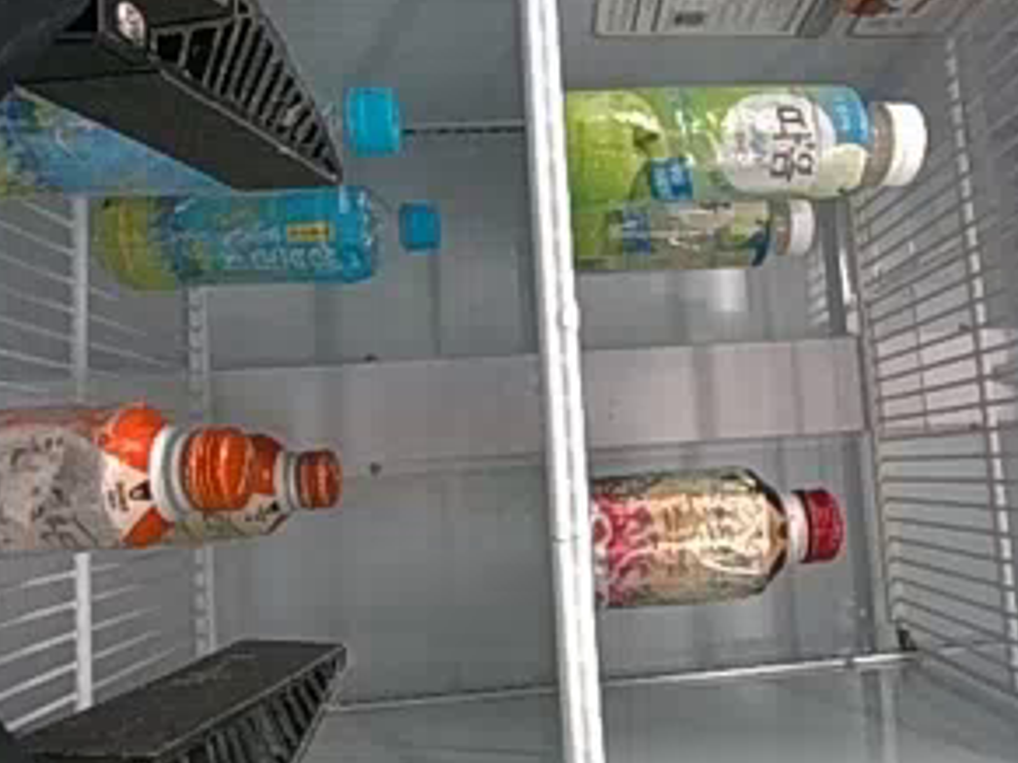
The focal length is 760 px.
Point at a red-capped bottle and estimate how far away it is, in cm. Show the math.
Pixel: (690, 533)
Edge pixels: (713, 469), (722, 598)
Apparent size = √((722 - 713)² + (598 - 469)²) = 129 px
Actual size ≈ 6.2 cm
Distance = focal length × actual size / apparent size = 760 × 6.2 / 129 = 36.5 cm
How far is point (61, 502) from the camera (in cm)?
31.0
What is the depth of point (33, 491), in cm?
30.9
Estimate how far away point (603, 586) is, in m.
0.354
